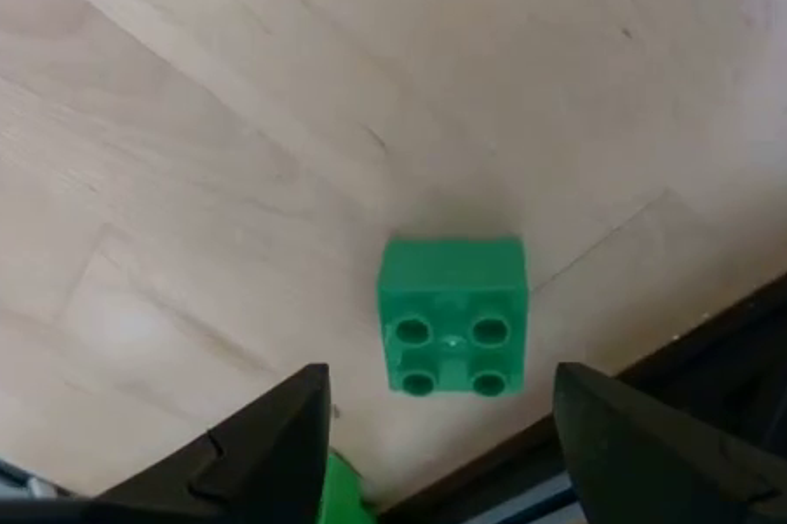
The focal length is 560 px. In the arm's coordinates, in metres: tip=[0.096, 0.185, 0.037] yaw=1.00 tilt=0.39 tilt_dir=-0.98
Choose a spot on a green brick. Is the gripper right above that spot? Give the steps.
Green brick: at (453, 315)
Where the gripper would land: (447, 331)
Offset right in the image ≈ 0.001 m
Offset up in the image ≈ 0.004 m
Image right, in the arm's axes = (cos(yaw), sin(yaw)) = (cos(1.00), sin(1.00)) = (0.540, 0.841)
Image up, in the arm's axes = (-sin(yaw), cos(yaw)) = (-0.841, 0.540)
Move = offset right × image right + offset up × image up = 0.001 × (0.540, 0.841) + 0.004 × (-0.841, 0.540) = (-0.003, 0.003) m
Target = tip + move = (0.096, 0.185) + (-0.003, 0.003) = (0.093, 0.188) m
Distance to move = √((-0.003)² + 0.003²) = 0.004 m
Lined up (within 0.02 m)? 0.004 < 0.02, so yes
